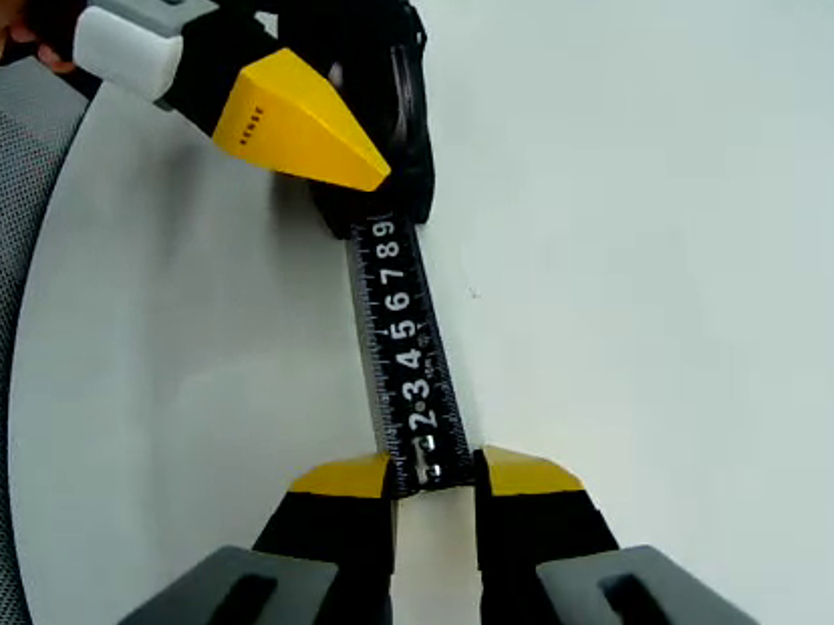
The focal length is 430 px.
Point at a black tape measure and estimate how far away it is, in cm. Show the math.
Position in the image: (418, 416)
Endpoints: (368, 364), (442, 346)
Apparent size = sqrt((442 - 368)^2 + (364 - 346)^2) = 76 px
Physical size ≈ 2.3 cm
Distance from the camera = focal length * physical size / apparent size = 430 * 2.3 / 76 = 13.0 cm
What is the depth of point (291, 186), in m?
0.181
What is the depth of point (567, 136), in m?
0.189
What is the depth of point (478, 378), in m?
0.138
